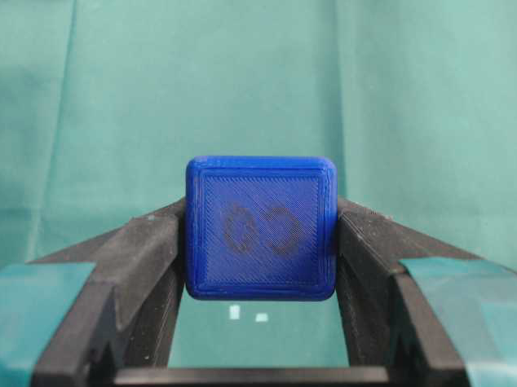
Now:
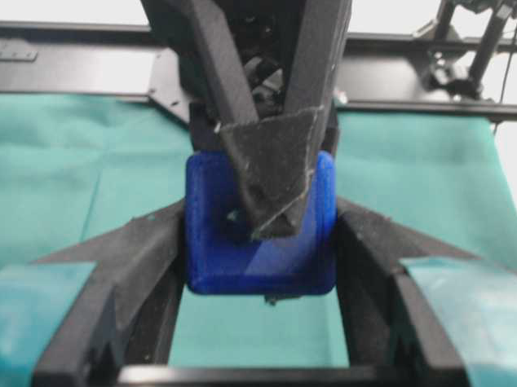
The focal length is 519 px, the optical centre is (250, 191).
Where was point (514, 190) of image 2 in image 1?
out of view
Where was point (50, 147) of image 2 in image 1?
out of view
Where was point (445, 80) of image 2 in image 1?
out of view
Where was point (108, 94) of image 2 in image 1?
out of view
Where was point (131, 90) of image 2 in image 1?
out of view
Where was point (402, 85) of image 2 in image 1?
out of view
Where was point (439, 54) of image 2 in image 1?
out of view
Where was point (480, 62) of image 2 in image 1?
out of view
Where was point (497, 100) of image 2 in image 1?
out of view
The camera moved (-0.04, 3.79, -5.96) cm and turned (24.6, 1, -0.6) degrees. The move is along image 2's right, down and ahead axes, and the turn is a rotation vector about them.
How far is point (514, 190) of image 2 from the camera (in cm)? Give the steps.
Same point in image 1: out of view, so can't triangulate
Depth by eye ≈ 58.1 cm
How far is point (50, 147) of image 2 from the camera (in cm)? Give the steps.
Same point in image 1: out of view, so can't triangulate
Depth by eye ≈ 59.1 cm
